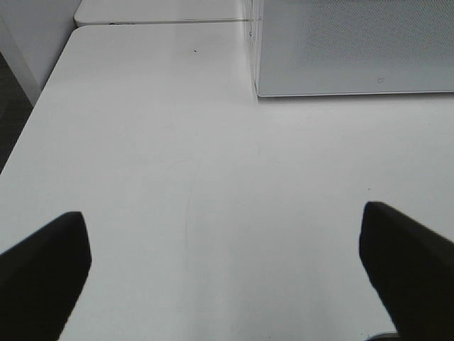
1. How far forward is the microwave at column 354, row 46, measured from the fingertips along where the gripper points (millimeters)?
378 mm.
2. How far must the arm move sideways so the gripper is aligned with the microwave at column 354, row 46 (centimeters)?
Right: 17.4 cm.
